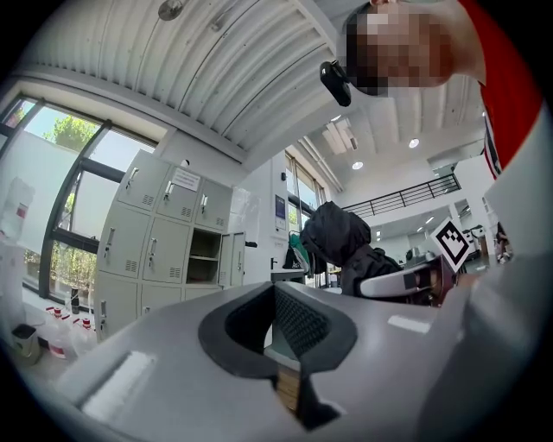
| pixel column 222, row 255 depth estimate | 1.01 m |
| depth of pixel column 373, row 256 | 0.16 m |
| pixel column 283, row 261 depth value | 2.33 m |
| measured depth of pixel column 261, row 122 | 1.61 m |
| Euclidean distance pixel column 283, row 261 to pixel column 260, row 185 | 1.48 m |
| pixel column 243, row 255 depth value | 0.92 m |
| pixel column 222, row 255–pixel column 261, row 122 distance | 1.82 m |
